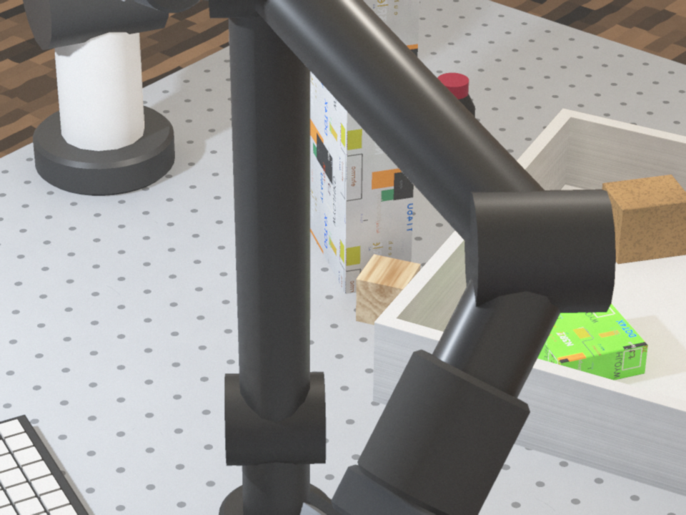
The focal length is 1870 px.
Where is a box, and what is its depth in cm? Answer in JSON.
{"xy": [648, 218], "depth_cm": 162.7}
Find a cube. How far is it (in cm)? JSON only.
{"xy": [381, 285], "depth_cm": 154.4}
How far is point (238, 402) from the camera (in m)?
1.239
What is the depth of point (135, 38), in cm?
171.7
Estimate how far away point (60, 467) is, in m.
1.403
